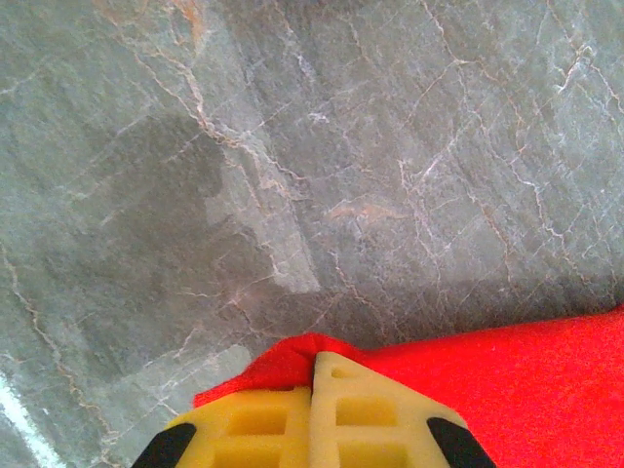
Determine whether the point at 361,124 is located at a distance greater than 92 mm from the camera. yes
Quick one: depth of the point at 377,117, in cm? 11.9 cm
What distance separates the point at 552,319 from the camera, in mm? 163 mm
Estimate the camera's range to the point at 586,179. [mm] 155 mm
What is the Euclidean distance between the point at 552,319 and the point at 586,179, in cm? 6.0 cm
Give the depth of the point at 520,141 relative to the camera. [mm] 140 mm
